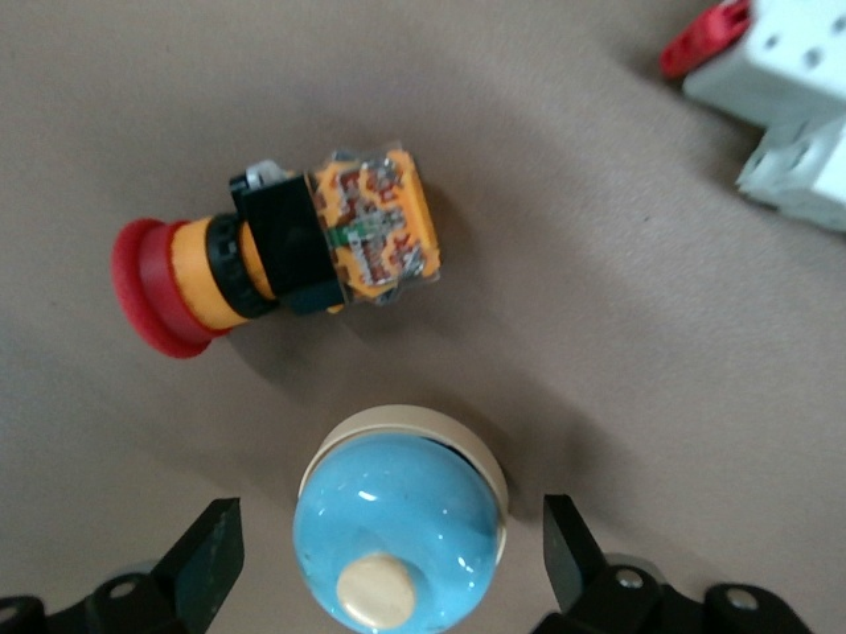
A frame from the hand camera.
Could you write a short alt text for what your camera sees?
A robot gripper's black fingers reach toward a few colourful parts lying on a plain beige-grey surface.
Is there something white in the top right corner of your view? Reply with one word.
Yes
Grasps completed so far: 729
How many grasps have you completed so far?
You have completed 729 grasps so far.
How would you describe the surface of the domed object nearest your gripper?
It is smooth and glossy, with small bright reflections.
Q: in the gripper's own frame, how should the end effector translate to align with the red-capped orange push-button switch @ <265, 266> (inches)? Roughly is fine.
left by 1 inch, up by 3 inches
